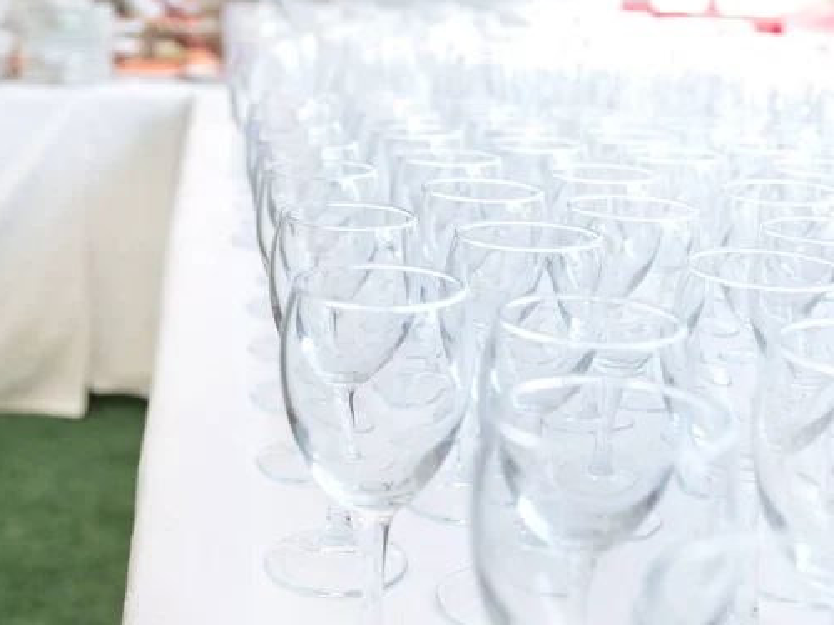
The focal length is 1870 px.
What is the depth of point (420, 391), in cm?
70.6
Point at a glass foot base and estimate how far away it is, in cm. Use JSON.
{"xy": [326, 565], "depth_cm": 74.5}
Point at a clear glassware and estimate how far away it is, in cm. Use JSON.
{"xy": [291, 259], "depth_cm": 78.4}
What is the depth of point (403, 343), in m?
0.71
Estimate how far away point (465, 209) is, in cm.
81.7
